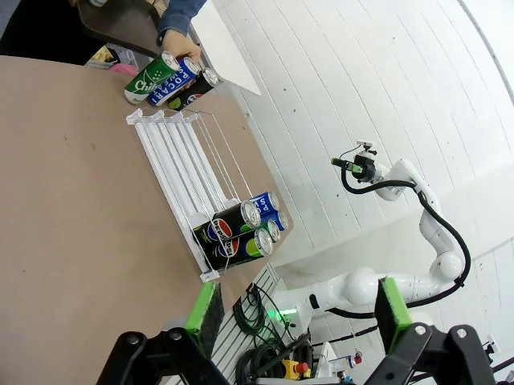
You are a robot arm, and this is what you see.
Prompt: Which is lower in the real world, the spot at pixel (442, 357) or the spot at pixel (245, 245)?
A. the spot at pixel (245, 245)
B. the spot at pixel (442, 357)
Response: A.

